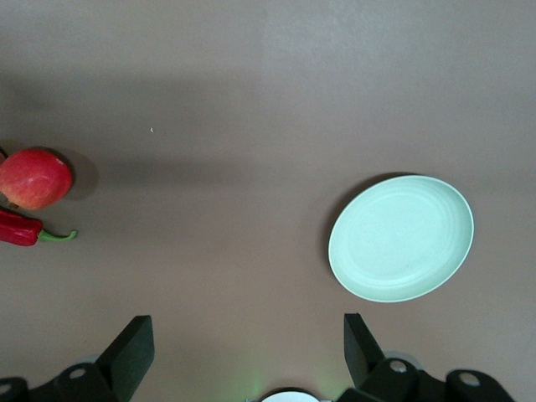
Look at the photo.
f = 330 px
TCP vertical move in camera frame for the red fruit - up
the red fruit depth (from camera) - 400 millimeters
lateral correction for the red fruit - left
